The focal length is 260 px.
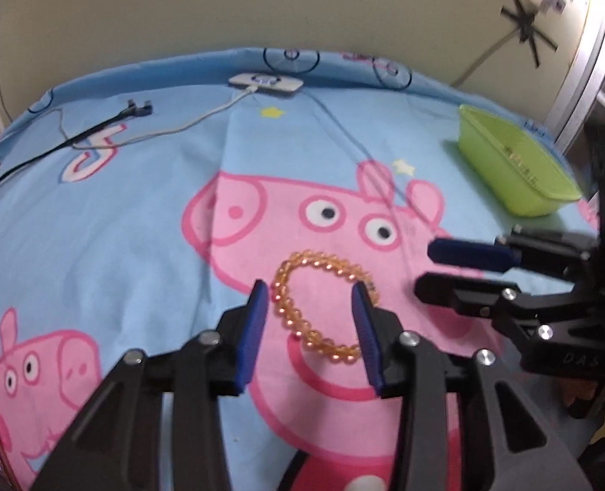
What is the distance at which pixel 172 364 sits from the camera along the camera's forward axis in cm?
7.2

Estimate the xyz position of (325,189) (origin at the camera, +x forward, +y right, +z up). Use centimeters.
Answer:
(20.2, 1.8, 4.4)

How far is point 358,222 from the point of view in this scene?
0.187 m

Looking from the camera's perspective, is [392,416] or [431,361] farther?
[392,416]

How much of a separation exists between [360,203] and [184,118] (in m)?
0.209

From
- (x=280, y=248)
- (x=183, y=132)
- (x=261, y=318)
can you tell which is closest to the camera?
(x=261, y=318)

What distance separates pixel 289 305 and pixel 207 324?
0.154ft

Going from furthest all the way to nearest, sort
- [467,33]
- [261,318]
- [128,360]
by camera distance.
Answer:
[467,33], [261,318], [128,360]

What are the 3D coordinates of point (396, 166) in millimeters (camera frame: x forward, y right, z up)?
(234, 91, 75)

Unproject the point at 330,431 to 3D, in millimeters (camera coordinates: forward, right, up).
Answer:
(108, 13, -94)

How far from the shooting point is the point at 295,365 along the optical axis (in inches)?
5.00

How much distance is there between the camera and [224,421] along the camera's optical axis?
0.104m

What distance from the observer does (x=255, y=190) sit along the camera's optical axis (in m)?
0.192

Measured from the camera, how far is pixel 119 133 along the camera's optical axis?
0.221 meters

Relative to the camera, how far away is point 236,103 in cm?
26.9

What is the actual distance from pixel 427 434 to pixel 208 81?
40.6cm

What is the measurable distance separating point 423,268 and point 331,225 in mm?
72

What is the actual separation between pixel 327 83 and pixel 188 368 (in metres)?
0.384

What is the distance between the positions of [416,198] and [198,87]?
0.301 meters

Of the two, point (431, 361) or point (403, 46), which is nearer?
point (431, 361)

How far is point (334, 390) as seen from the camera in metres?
0.121

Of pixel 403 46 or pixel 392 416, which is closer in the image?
pixel 392 416

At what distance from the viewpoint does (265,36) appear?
0.283 meters
